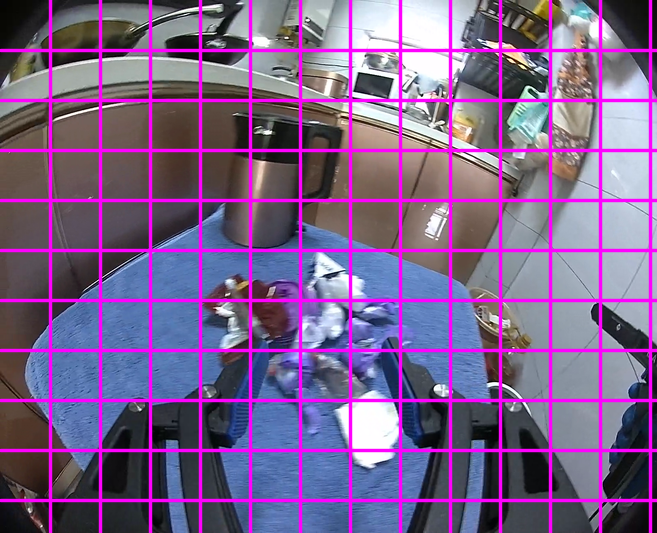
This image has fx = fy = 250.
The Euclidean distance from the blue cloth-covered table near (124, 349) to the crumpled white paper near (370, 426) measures 0.289 metres.
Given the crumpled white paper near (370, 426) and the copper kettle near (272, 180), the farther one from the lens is the copper kettle.
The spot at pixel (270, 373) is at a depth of 0.247 metres.
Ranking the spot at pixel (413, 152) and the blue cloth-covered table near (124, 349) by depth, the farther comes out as the spot at pixel (413, 152).
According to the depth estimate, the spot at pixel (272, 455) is 0.184 metres from the camera.
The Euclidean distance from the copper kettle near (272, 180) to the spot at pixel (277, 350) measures 0.274 metres.
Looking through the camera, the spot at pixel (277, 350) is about 0.287 metres away.
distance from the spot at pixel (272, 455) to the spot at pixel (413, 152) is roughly 1.194 metres
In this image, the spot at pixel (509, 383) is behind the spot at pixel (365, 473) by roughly 0.437 metres.
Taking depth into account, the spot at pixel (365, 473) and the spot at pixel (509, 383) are 0.749 metres apart.
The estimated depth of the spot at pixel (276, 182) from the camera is 0.402 metres.
